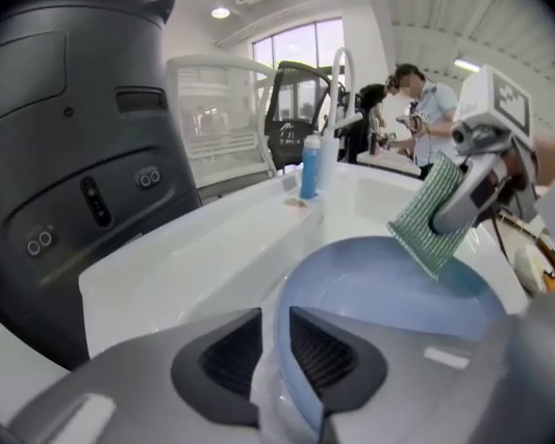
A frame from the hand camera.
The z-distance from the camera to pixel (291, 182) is 13.1 inches.
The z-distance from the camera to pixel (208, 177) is 22.7 inches.
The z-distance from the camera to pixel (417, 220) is 5.3 inches.
